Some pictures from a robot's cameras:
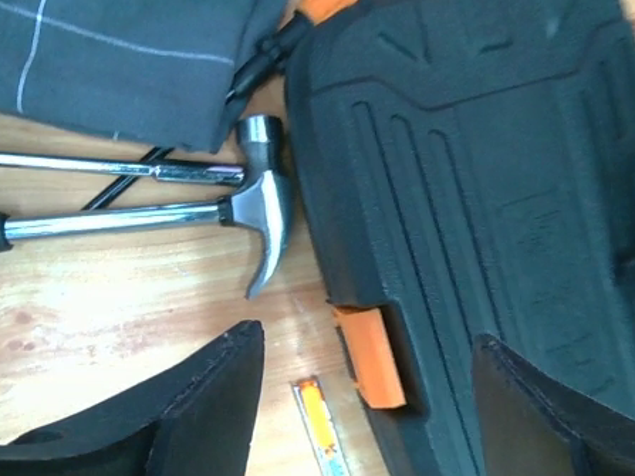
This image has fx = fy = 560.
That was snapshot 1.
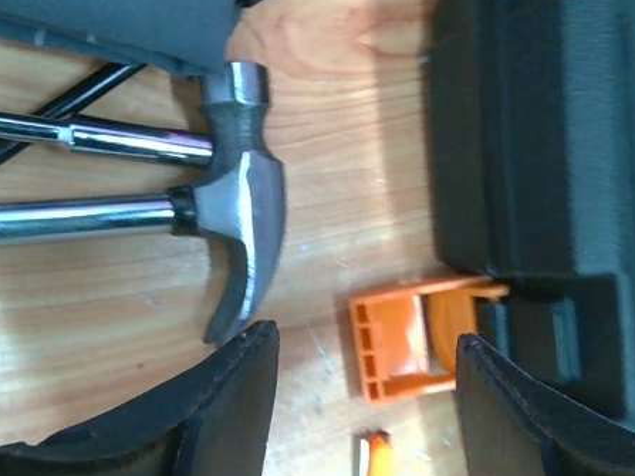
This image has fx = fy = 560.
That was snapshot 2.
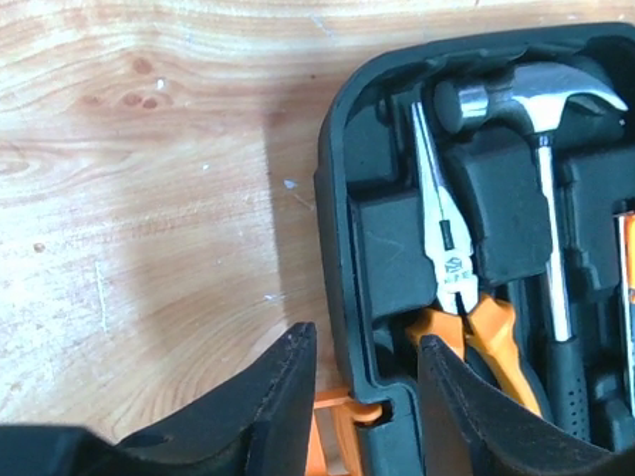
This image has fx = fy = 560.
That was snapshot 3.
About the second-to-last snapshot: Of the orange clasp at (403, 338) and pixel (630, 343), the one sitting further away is the orange clasp at (403, 338).
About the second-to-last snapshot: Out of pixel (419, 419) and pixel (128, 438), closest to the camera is pixel (128, 438).
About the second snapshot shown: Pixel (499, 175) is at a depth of 15.9 cm.
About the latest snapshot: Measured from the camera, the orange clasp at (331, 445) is 20.6 cm away.
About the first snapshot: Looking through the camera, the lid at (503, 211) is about 19.3 cm away.
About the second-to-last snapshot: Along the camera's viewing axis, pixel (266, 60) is 16.6 cm out.
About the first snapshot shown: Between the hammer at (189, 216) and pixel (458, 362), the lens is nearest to pixel (458, 362).
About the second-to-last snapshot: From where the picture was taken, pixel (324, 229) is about 17.5 cm away.
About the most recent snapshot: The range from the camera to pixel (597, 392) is 22.0 cm.
